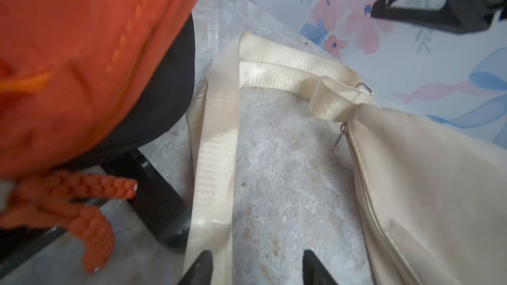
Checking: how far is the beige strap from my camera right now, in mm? approx. 227 mm
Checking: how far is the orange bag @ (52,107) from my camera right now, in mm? approx. 60 mm
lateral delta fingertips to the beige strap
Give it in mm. left by 3 mm
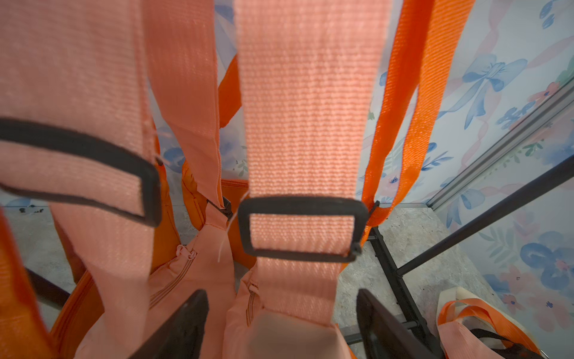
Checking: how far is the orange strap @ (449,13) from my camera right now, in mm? approx. 79 mm
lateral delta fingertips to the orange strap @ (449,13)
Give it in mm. right by 66 mm
